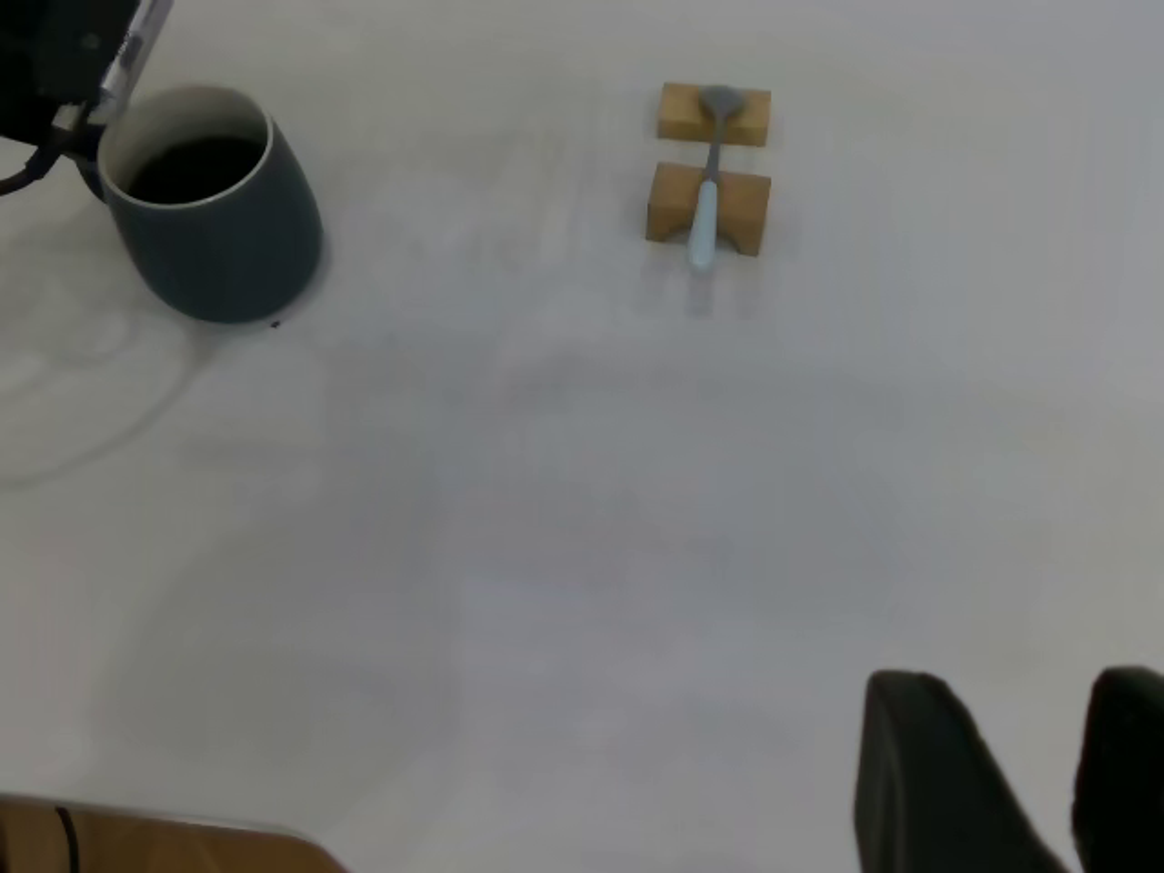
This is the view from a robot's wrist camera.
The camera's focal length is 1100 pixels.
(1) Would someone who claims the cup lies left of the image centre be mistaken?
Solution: No.
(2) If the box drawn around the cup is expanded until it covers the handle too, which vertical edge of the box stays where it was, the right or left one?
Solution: Left.
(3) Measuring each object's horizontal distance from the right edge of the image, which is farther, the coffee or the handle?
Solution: The coffee.
